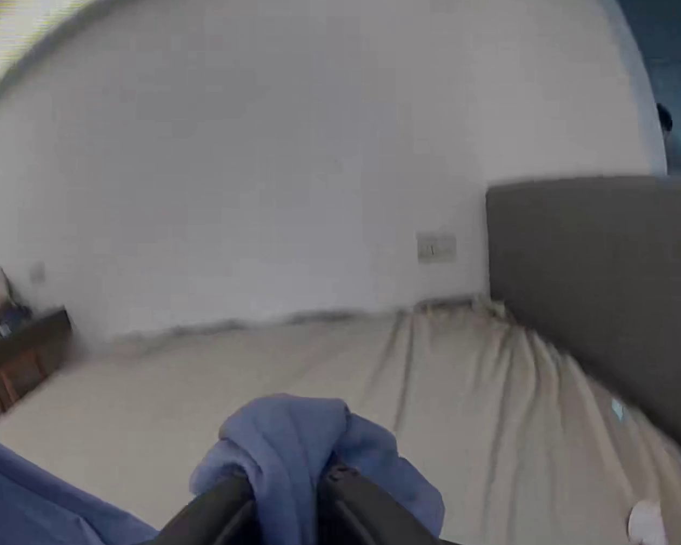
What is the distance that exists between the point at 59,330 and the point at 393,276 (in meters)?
1.836

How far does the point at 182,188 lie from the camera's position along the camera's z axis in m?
1.245

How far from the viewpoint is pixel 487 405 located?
60.9 centimetres

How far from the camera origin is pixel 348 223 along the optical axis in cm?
130.7

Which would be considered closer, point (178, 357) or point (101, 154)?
point (178, 357)

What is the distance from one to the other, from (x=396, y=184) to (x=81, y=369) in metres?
1.607

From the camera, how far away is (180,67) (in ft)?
3.716

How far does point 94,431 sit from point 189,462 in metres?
0.368

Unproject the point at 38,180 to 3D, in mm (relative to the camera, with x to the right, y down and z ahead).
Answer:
(-1698, -654, 1160)

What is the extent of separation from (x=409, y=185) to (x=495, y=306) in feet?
2.007

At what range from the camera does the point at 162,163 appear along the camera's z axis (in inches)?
47.92

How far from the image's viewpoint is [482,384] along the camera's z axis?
0.696 meters

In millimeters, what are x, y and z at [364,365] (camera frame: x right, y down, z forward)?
(73, 269, 876)

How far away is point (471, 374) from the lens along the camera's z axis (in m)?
0.752

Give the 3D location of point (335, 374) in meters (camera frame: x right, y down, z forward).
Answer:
(-0.011, 0.286, 0.836)

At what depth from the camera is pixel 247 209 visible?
1280 mm

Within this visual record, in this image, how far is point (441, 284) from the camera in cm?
136.2

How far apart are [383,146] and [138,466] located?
1.375 m

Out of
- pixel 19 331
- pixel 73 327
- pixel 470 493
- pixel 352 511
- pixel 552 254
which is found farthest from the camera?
pixel 73 327

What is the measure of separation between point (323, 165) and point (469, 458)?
1.155 meters

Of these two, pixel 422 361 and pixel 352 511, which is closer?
pixel 352 511

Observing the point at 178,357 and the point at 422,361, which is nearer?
the point at 422,361

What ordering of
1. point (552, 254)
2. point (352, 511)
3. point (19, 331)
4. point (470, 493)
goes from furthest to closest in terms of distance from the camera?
1. point (19, 331)
2. point (552, 254)
3. point (470, 493)
4. point (352, 511)
